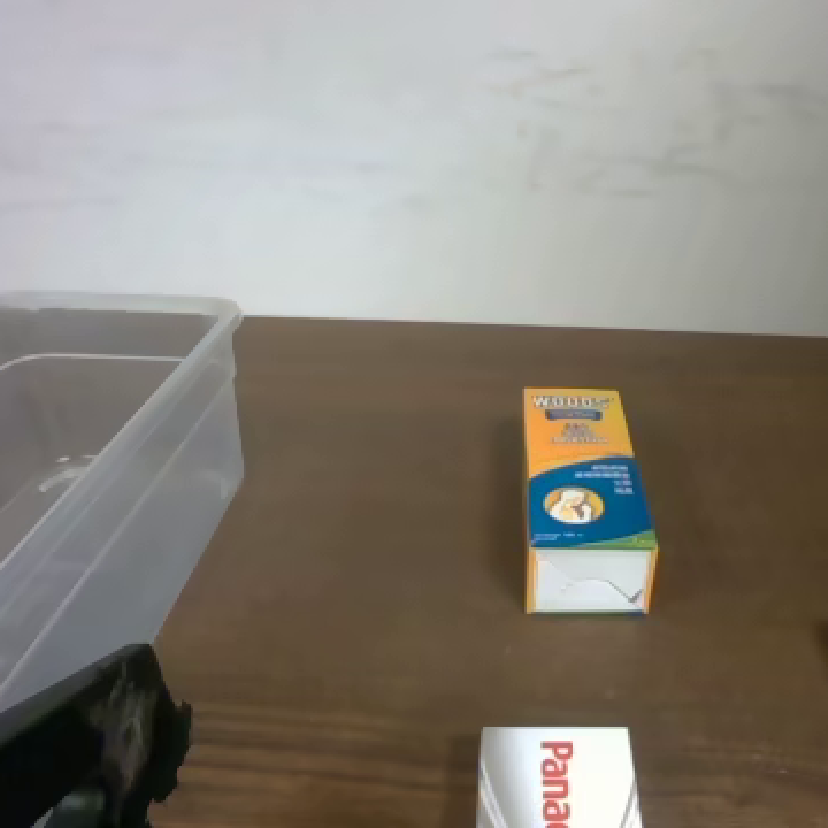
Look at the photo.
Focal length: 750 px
Before I pick it up, is the box located at [589, 525] wider than 3 cm? Return a boolean.
True

Give me the range from the camera to the container located at [21, 470].
40.2 cm

